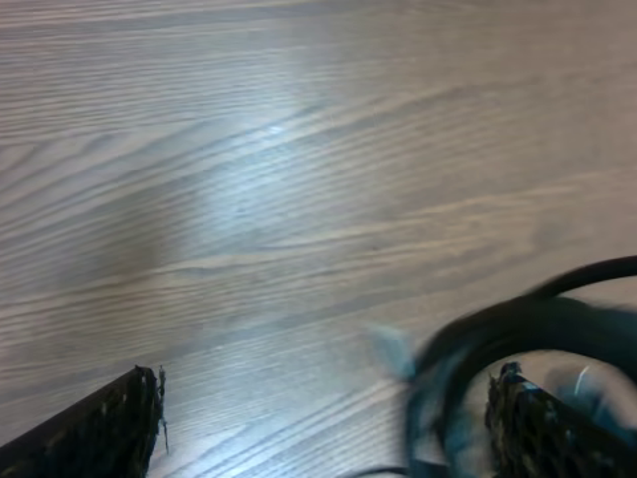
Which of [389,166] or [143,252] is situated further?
[389,166]

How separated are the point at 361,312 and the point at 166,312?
184 millimetres

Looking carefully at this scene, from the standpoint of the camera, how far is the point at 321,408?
428 millimetres

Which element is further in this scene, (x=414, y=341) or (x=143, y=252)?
(x=414, y=341)

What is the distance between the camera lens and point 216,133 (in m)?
0.39

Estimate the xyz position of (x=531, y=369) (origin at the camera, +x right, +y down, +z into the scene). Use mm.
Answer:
(243, 149, 482)

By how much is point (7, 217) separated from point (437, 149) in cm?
39.2

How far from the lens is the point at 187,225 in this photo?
0.39 metres

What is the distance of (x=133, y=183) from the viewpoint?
1.221ft

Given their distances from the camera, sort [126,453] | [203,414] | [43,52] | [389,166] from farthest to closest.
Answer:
[389,166] > [203,414] > [43,52] > [126,453]

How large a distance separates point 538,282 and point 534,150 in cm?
15.0

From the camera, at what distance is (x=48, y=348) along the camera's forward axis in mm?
362

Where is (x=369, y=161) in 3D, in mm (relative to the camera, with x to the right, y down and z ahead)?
(51, -77, 427)

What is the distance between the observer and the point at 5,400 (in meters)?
0.36

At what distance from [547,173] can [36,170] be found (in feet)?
1.66

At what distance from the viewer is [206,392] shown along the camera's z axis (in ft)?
1.31

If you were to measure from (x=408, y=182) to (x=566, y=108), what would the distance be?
0.22 meters

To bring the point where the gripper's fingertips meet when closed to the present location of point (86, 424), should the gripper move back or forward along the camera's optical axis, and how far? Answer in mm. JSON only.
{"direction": "back", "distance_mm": 24}

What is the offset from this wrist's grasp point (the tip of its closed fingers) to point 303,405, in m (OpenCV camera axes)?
(-0.017, 0.130, 0.328)

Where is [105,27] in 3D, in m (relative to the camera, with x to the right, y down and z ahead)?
(-0.176, -0.175, 0.360)

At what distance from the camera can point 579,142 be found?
19.42 inches

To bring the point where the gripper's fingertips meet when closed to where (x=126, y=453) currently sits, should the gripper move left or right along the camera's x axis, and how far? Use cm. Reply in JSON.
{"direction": "left", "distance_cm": 3.9}

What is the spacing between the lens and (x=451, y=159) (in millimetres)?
451

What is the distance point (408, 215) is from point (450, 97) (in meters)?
0.13

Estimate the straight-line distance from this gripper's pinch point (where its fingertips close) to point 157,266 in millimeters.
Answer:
320

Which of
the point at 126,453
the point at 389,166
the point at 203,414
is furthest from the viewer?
the point at 389,166

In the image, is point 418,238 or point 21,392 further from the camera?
point 418,238
